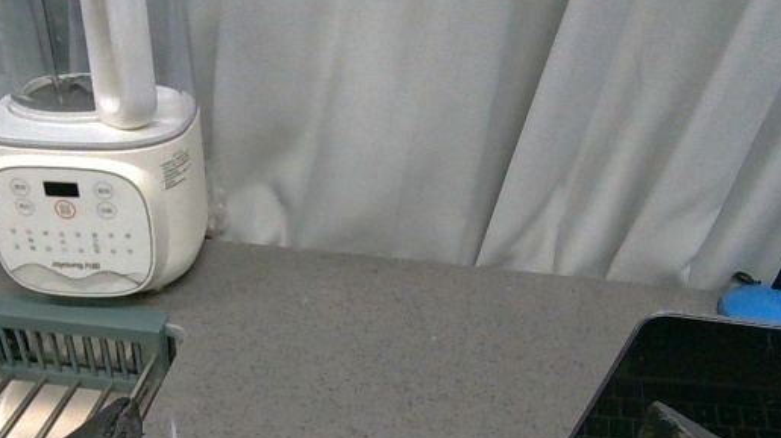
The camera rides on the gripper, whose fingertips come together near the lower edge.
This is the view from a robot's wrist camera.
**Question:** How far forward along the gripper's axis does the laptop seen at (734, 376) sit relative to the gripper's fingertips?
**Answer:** 16.8 centimeters.

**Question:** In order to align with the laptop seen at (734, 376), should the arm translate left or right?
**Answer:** Right.

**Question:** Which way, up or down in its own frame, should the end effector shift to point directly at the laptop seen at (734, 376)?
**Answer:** Down.

